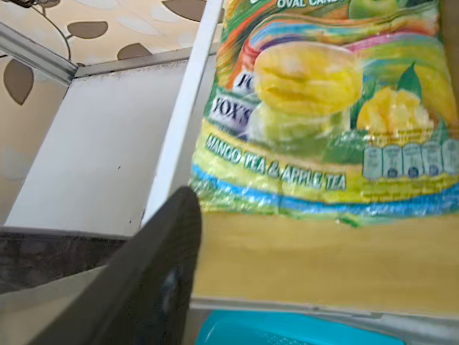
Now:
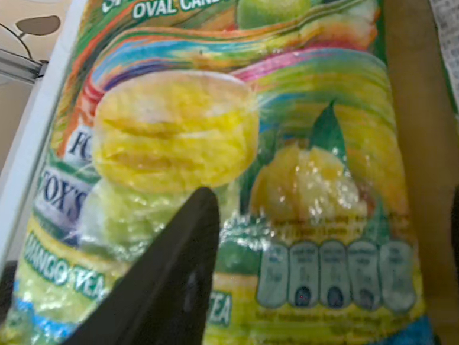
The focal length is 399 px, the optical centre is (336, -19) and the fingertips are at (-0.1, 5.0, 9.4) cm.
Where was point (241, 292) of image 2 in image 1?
[352, 172]
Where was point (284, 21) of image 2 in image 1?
[380, 15]
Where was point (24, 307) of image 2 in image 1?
[208, 177]
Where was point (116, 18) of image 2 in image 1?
[264, 6]
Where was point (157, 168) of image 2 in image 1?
[296, 99]
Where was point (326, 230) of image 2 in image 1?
[407, 137]
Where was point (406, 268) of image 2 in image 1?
[458, 152]
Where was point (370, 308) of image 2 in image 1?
[436, 174]
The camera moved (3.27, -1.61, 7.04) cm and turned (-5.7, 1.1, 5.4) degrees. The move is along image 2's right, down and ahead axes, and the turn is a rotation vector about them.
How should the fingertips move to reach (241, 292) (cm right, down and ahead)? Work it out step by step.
Match in image 1: (352, 172)
Lens distortion: small
With the camera's turn undone = (352, 172) rotated by (5.7, -1.1, -5.4) degrees = (359, 123)
Disparity in y = 123 - 292 = -169 px
Pixels from centre = 123 - (-19) = 142 px
Depth = (focal length × move down - pixels from centre × move ahead) / disparity = (399 × (-1.61) - 142 × 7.04) / (-169) = (-642.39 - 999.68) / (-169) = -1642.07 / (-169) = 9.7 cm
Right of the camera ≈ -2.3 cm
Down from the camera ≈ 7.1 cm
From the fingertips = (right, down, depth) - fingertips = (-2.3, 7.1, 9.7) - (-0.1, 5.0, 9.4) = (-2.2, 2.1, 0.3) cm
Between the fingers? no
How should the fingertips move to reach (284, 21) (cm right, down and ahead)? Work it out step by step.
Match in image 1: (380, 15)
Lens distortion: small
With the camera's turn undone = (380, 15) rotated by (5.7, -1.1, -5.4) degrees = (373, -29)
Disparity in x = 373 - 284 = 89 px
Pixels from centre = 373 - 336 = 37 px
Depth = (focal length × move right - pixels from centre × move ahead) / disparity = (399 × 3.27 - 37 × 7.04) / 89 = (1304.73 - 260.48) / 89 = 1044.25 / 89 = 11.7 cm
Right of the camera = (x - centre x) × depth / focal length = (284 - 336) × 11.7 / 399 = -1.5 cm
Down from the camera = (y - centre y) × depth / focal length = (21 - (-19)) × 11.7 / 399 = 1.2 cm
From the fingertips = (right, down, depth) - fingertips = (-1.5, 1.2, 11.7) - (-0.1, 5.0, 9.4) = (-1.4, -3.8, 2.3) cm
Between the fingers? no
